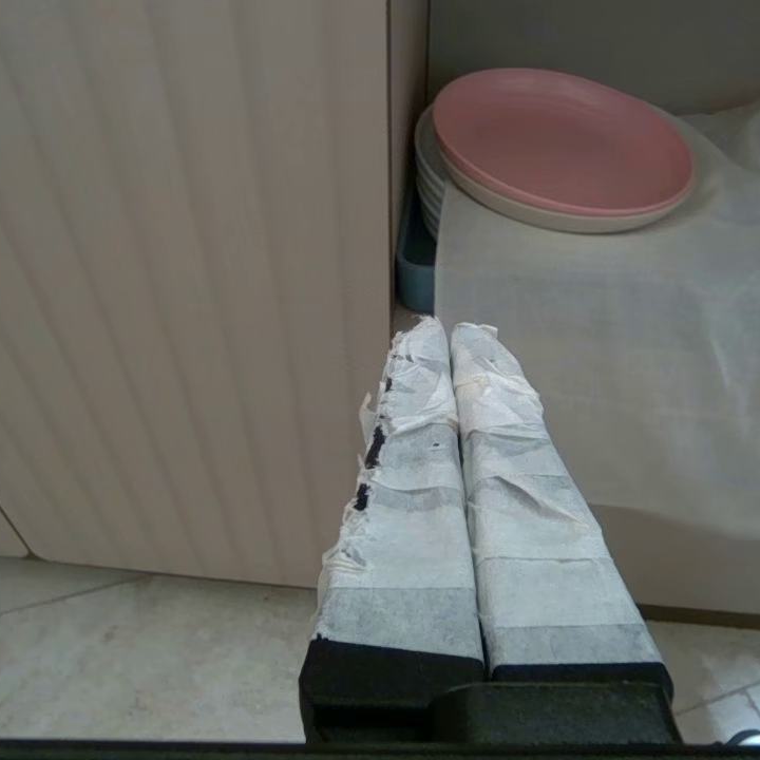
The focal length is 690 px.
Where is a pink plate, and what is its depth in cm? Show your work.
Position in the image: (551, 138)
Edge pixels: (433, 116), (693, 170)
Size in the image = √((693 - 433)² + (170 - 116)²) = 266 px
Actual size ≈ 19.5 cm
Depth = focal length × actual size / size in the image = 690 × 19.5 / 266 = 50.6 cm
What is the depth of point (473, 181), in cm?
47.3
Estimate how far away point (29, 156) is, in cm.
40.4
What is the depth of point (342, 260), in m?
0.44
